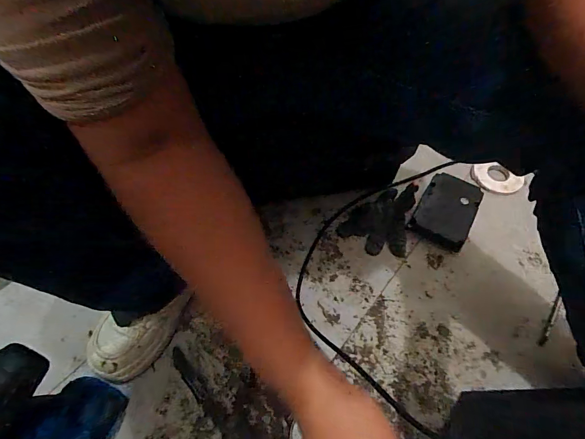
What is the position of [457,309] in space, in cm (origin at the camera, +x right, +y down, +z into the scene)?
(26.3, 14.4, 53.1)

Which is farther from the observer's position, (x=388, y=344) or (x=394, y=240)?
(x=394, y=240)

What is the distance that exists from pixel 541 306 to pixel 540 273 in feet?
0.191

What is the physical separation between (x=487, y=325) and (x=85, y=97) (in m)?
0.585

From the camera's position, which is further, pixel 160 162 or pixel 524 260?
pixel 524 260

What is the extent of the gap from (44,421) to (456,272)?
59.8 cm

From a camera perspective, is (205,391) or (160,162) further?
(205,391)

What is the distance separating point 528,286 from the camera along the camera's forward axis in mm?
555

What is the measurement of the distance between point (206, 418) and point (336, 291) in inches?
10.19

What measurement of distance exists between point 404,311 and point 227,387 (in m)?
0.292

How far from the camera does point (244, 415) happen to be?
450mm

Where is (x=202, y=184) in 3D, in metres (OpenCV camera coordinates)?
(-0.073, -0.028, 0.273)

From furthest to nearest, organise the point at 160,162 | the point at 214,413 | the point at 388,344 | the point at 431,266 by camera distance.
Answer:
the point at 431,266, the point at 388,344, the point at 214,413, the point at 160,162

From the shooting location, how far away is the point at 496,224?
1.996 feet

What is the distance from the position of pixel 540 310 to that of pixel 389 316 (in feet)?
0.797

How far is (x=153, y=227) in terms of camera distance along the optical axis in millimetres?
260

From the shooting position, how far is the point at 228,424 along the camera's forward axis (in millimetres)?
447

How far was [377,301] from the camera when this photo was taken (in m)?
0.541

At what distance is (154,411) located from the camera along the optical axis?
0.454 m

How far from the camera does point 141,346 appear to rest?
455 millimetres

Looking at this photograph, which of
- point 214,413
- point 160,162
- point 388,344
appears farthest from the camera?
point 388,344

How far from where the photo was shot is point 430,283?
558 millimetres

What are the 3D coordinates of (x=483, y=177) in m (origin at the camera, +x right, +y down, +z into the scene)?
(0.384, -0.085, 0.671)
